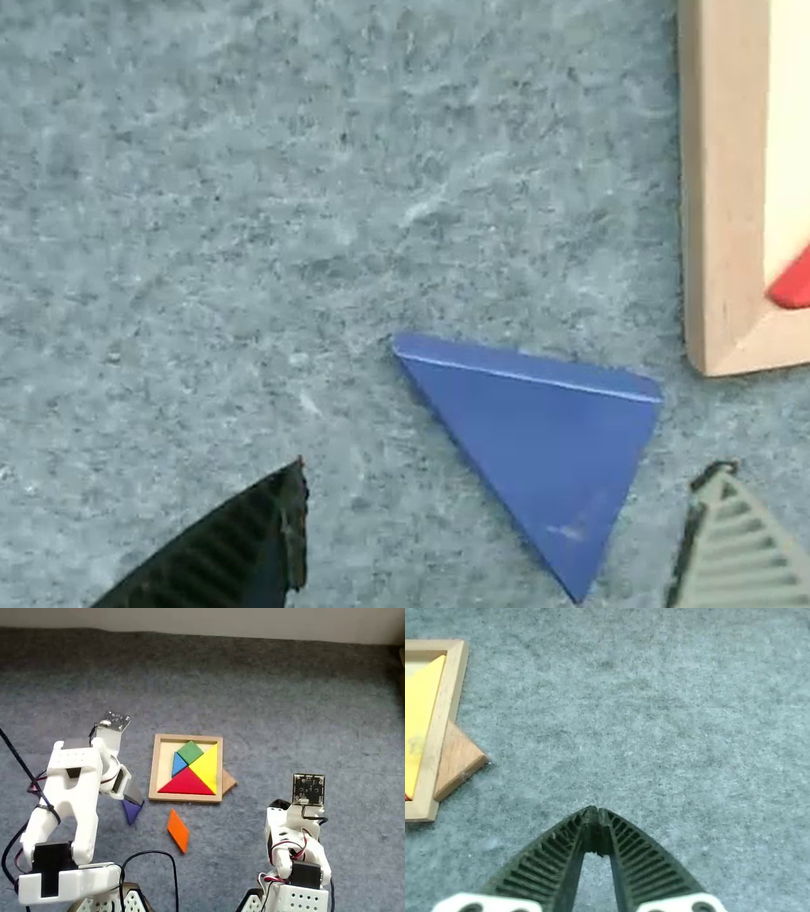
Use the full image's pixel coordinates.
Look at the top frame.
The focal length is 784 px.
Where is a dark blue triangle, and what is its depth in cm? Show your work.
Location: (541, 436)
Edges: (480, 475), (624, 369)
Size in pixels = sqrt((624 - 480)^2 + (475 - 369)^2) = 179 px
Real size: about 3.1 cm
Depth = focal length * real size / size in pixels = 784 * 3.1 / 179 = 13.6 cm
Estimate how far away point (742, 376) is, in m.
0.142
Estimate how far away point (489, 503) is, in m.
0.154
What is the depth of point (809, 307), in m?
0.127
